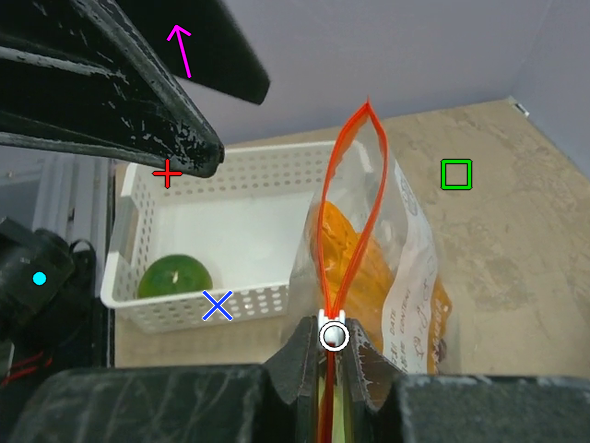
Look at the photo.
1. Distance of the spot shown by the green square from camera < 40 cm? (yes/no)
No
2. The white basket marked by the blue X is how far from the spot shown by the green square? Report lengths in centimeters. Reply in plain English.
Roughly 41.6 cm in a straight line.
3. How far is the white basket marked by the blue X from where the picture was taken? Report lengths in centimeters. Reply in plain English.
Around 41.0 cm.
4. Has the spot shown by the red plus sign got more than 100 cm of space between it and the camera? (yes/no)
No
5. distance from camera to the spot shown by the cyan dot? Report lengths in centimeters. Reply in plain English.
Its depth is about 36.7 cm.
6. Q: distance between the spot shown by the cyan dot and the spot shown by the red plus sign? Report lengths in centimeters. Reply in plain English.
Somewhere around 21.1 cm.
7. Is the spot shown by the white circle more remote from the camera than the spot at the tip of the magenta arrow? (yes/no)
No
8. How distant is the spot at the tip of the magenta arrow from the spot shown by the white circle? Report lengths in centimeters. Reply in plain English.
14.2 cm
